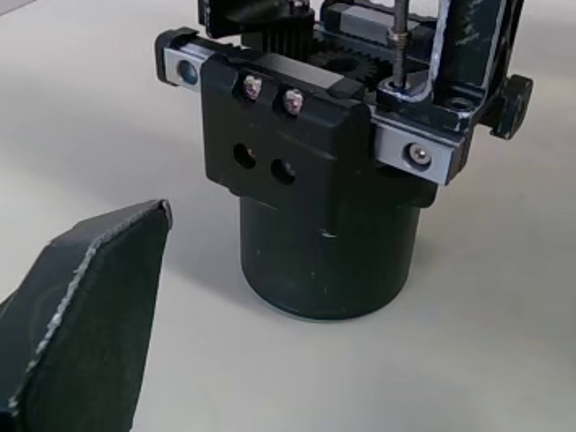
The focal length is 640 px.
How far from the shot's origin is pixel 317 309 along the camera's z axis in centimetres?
15.8

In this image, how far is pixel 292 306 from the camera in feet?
0.523

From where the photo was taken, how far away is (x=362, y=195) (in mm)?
124

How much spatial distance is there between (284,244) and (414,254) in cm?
5.0

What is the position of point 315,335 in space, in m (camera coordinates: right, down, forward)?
(0.007, 0.029, 0.158)

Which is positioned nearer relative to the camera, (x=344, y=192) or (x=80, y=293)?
(x=80, y=293)

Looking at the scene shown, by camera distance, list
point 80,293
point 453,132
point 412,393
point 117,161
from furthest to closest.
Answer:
1. point 117,161
2. point 412,393
3. point 453,132
4. point 80,293

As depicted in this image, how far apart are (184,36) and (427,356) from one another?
0.304ft

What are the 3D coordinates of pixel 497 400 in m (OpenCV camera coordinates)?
(0.047, 0.041, 0.141)

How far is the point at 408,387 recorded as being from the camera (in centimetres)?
14.4

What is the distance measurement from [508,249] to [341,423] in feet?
0.251

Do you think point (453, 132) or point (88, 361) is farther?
point (453, 132)

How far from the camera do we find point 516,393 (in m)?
0.143

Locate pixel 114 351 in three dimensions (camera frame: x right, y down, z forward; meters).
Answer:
(-0.021, 0.016, 0.079)

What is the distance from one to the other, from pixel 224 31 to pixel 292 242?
0.049 m

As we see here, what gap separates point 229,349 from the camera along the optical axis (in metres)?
0.154

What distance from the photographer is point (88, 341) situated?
7.2 cm

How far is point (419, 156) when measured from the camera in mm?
114

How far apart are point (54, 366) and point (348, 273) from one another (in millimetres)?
92

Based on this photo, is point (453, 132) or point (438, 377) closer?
point (453, 132)

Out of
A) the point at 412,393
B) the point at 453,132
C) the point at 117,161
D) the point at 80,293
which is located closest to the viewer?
the point at 80,293

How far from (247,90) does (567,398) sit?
0.327ft

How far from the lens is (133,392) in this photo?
0.286ft
